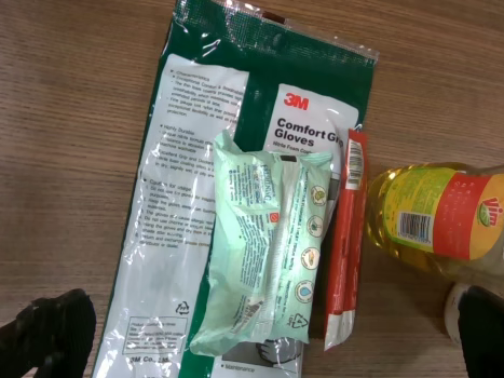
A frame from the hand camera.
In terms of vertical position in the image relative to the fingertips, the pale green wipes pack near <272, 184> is further up.
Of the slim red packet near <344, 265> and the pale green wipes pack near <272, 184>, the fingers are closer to the pale green wipes pack.
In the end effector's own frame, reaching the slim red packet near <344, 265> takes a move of 45 mm to the right, 77 mm down and 114 mm forward.
